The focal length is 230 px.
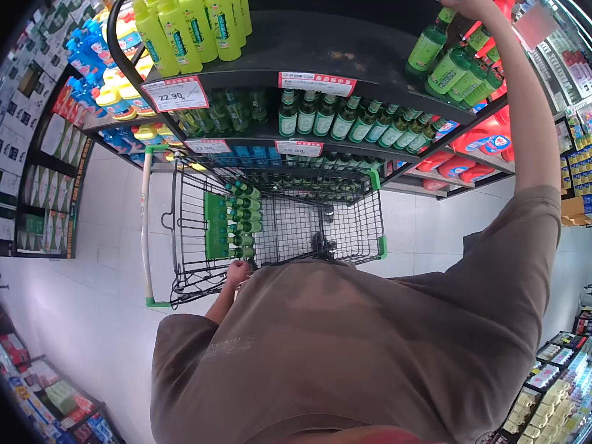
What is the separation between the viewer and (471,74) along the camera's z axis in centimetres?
27.1

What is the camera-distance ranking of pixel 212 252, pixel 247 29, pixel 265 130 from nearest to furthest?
pixel 247 29 → pixel 265 130 → pixel 212 252

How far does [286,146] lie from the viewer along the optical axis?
2.190 ft

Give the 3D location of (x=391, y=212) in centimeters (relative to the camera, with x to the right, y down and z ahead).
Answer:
(70.9, -7.0, 159.7)

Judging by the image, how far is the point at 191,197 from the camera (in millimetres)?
750

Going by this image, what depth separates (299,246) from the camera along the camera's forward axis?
1156mm

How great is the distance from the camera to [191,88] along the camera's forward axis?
37.4 cm

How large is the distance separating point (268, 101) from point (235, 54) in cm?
24.1

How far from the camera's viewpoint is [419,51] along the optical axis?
307mm

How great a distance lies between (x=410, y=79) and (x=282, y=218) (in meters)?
0.856

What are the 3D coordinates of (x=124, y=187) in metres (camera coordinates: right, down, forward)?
(-1.331, -0.253, 1.377)

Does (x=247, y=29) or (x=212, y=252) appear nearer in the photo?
(x=247, y=29)

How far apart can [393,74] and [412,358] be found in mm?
513

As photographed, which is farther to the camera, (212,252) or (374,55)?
(212,252)

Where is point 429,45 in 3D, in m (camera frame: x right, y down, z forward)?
(0.247, -0.340, 0.280)

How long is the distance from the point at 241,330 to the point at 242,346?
3.5 cm

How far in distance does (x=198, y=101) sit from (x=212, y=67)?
8.2 cm

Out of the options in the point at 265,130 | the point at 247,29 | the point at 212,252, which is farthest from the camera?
the point at 212,252

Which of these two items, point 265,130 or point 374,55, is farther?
point 265,130

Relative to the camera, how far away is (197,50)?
322 millimetres

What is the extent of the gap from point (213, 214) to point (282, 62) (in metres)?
0.623

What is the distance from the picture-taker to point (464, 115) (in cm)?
37.6

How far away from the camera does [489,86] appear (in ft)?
0.906
